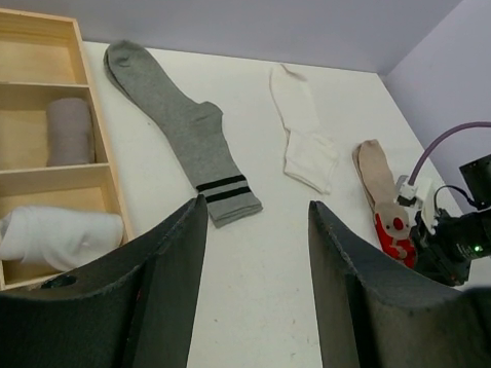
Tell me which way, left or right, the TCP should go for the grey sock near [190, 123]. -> Left, that's it.
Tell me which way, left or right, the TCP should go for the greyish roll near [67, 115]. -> Left, that's it.
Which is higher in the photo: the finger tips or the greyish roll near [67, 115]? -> The greyish roll near [67, 115] is higher in the photo.
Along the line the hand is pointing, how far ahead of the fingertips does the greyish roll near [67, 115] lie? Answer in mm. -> 230 mm more.
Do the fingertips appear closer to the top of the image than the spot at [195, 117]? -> No.
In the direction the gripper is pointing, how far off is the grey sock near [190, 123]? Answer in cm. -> Roughly 32.1 cm.
